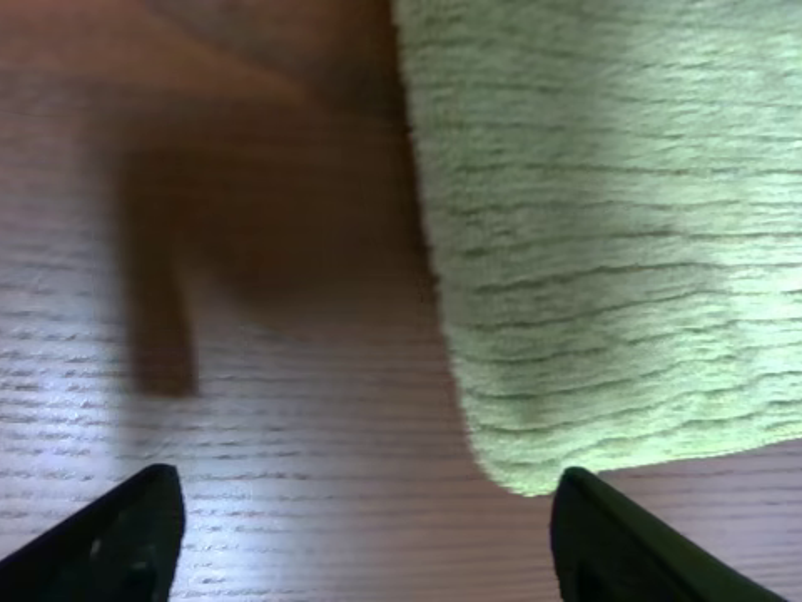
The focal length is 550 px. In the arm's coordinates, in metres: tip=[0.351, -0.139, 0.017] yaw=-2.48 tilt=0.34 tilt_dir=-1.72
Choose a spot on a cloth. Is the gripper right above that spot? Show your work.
Cloth: pixel (654, 134)
Spot straight below the gripper: (328, 426)
Offset right in the picture ≈ 0.075 m
Offset up in the picture ≈ 0.065 m
Picture right, in the arm's axes = (cos(yaw), sin(yaw)) = (cos(-2.48), sin(-2.48)) = (-0.789, -0.614)
Picture up, in the arm's axes = (-sin(yaw), cos(yaw)) = (0.614, -0.789)
Move = offset right · picture right + offset up · picture up = 0.075 · (-0.789, -0.614) + 0.065 · (0.614, -0.789) = (-0.019, -0.097) m
New position = tip + move = (0.351, -0.139) + (-0.019, -0.097) = (0.332, -0.236) m
Distance to move = √((-0.019)² + (-0.097)²) = 0.099 m
Lined up (within 0.02 m)? 0.099 ≥ 0.02, so no
